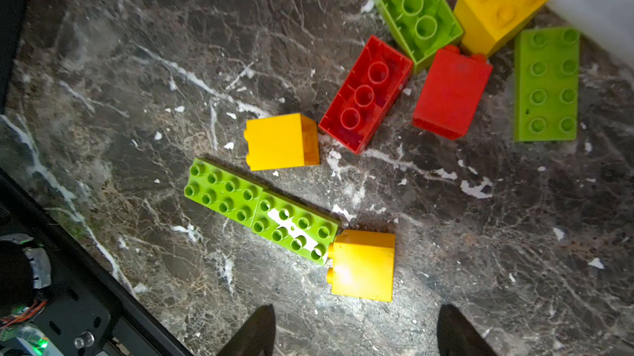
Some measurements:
Query: Toward the long green lego at <546, 48>: must the short green brick at <291, 225> shift left or right in the frame?
Result: right
Query: Looking at the frame, which way is the long green lego at <546, 48> from the short green brick at <291, 225>, up or down?
Result: up
Query: When the small yellow lego at <281, 139> is moved to the short green brick at <291, 225>, is the motion up or down in the image?
Result: down
